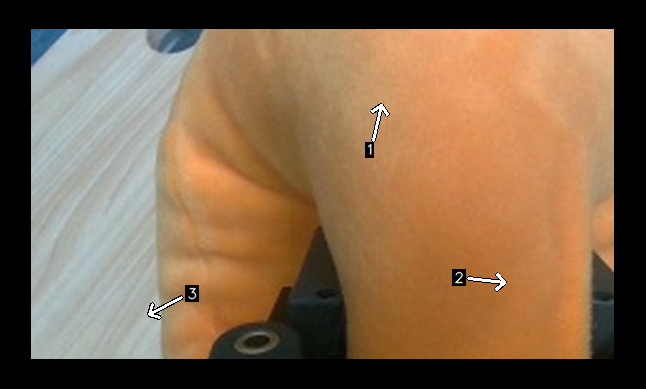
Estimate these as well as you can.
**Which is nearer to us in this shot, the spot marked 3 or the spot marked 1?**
The spot marked 1.

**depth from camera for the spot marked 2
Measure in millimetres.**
67 mm.

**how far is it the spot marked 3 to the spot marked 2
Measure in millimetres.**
284 mm.

